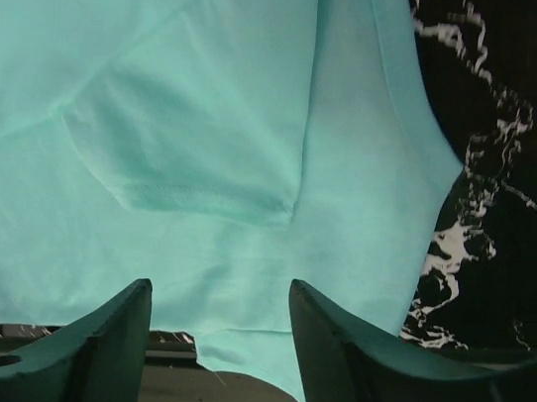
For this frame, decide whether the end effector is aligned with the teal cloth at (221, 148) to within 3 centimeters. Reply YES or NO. YES.
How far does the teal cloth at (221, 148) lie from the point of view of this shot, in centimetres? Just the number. 23.5
